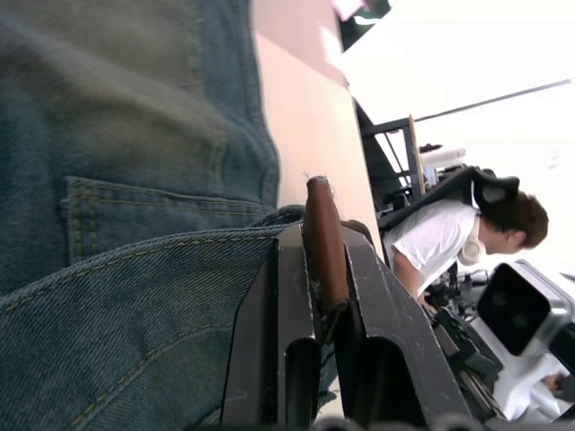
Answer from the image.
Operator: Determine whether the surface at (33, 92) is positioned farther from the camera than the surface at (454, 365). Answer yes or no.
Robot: no
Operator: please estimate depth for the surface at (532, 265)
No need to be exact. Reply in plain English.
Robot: The camera is separated from the surface at (532, 265) by 205 mm.
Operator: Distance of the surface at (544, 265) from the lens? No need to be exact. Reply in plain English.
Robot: The surface at (544, 265) sits 204 mm from the camera.
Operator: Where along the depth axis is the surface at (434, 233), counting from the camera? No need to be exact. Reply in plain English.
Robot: Looking through the camera, the surface at (434, 233) is about 1035 mm away.
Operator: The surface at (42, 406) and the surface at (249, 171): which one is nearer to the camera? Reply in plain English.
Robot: Of the surface at (42, 406) and the surface at (249, 171), the one in front from the camera's view is the surface at (42, 406).
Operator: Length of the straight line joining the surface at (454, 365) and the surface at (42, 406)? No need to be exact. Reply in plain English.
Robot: The straight-line distance between the surface at (454, 365) and the surface at (42, 406) is 192 mm.
